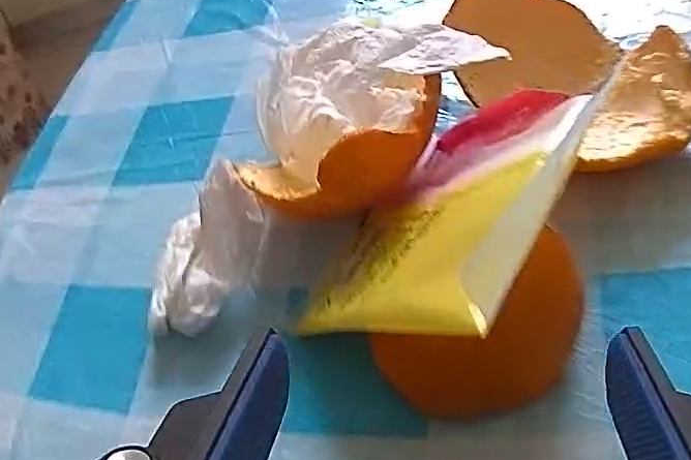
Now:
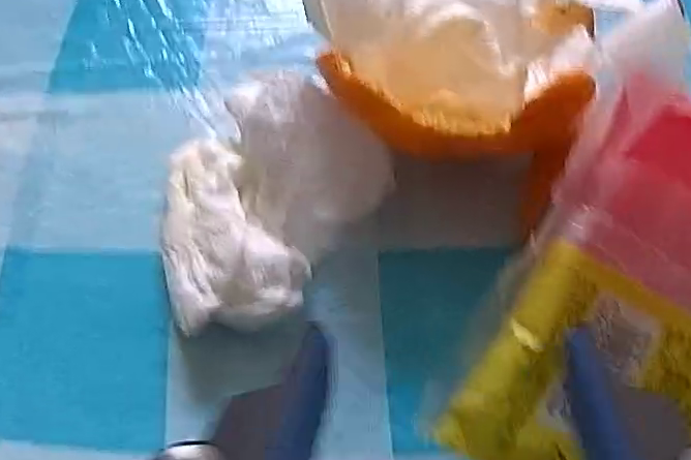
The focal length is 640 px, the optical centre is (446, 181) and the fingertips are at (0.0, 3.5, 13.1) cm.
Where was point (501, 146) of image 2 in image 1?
[337, 200]
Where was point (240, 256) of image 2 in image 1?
[180, 285]
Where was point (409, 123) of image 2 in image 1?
[259, 192]
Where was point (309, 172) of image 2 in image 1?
[220, 224]
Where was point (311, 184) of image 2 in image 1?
[222, 233]
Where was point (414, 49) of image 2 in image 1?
[297, 139]
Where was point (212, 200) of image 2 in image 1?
[178, 250]
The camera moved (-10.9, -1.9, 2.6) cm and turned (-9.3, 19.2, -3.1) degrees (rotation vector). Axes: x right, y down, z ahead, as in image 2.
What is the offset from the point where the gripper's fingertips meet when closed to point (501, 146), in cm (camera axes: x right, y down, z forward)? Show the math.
In image 1: (337, 200)
Lens distortion: small
Without the rotation = (337, 200) rotated by (9.3, -19.2, 3.1) degrees = (92, 77)
Parallax in x = 92 - 501 = -409 px
Pixels from centre = 92 - 446 = -354 px
Depth = (focal length * move right - pixels from centre * move ahead) / parallax = (640 * (-10.9) - (-354) * 2.6) / (-409) = (-6976 - (-920.4)) / (-409) = -6055.6 / (-409) = 14.8 cm
Right of the camera = (x - centre x) * depth / focal length = (501 - 446) * 14.8 / 640 = 1.3 cm
Down from the camera = (y - centre y) * depth / focal length = (146 - 181) * 14.8 / 640 = -0.8 cm
Offset = (right, down, depth) - fingertips = (1.3, -0.8, 14.8) - (0.0, 3.5, 13.1) = (1.3, -4.3, 1.7) cm
Between the fingers? no
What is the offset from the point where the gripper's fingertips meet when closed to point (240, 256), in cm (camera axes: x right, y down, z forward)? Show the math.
In image 1: (180, 285)
Lens distortion: large, but it mostly cancels out here
Without the rotation = (180, 285) rotated by (9.3, -19.2, 3.1) degrees = (-123, 167)
Parallax in x = -123 - 240 = -363 px
Pixels from centre = -123 - 446 = -569 px
Depth = (focal length * move right - pixels from centre * move ahead) / parallax = (640 * (-10.9) - (-569) * 2.6) / (-363) = (-6976 - (-1479.4)) / (-363) = -5496.6 / (-363) = 15.1 cm
Right of the camera ~ -5.1 cm
Down from the camera ~ 1.9 cm
Offset = (right, down, depth) - fingertips = (-5.1, 1.9, 15.1) - (0.0, 3.5, 13.1) = (-5.1, -1.6, 2.0) cm
Between the fingers? no
